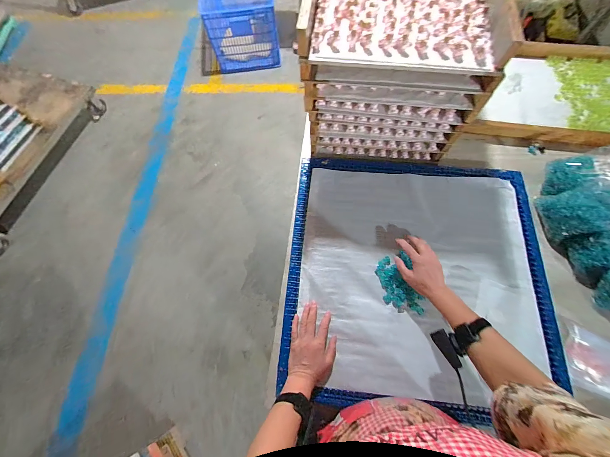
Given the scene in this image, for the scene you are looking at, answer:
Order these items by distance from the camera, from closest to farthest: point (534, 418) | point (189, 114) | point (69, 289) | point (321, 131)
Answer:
point (534, 418)
point (321, 131)
point (69, 289)
point (189, 114)

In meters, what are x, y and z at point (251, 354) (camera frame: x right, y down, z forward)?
(-0.251, 0.594, 1.231)

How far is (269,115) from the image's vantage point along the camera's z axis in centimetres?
172.0

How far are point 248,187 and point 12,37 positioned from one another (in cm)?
197.4

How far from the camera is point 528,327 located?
23.00 inches

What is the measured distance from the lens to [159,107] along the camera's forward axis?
1.749 m

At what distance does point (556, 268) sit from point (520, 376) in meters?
0.507

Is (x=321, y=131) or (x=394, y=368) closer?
(x=394, y=368)

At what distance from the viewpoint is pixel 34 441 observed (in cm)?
109.0

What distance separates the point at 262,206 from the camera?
1.523m

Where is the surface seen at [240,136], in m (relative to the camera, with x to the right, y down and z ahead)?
(-0.428, -0.607, 1.728)

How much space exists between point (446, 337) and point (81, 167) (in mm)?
1975

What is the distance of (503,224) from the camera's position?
65.3cm

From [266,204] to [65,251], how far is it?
1071 millimetres

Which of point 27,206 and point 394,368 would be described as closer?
point 394,368

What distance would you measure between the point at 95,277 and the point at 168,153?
0.796 metres

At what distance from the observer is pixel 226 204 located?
1.575 meters

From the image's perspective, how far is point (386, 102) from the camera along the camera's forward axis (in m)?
0.620

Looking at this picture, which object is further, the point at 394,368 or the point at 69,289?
the point at 69,289

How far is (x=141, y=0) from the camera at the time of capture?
2.005 m

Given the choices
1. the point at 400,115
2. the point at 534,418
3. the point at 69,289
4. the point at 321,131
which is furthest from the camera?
the point at 69,289

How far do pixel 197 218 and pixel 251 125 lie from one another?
70.9 centimetres

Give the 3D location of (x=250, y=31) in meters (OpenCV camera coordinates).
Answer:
(-0.339, -1.222, 1.624)
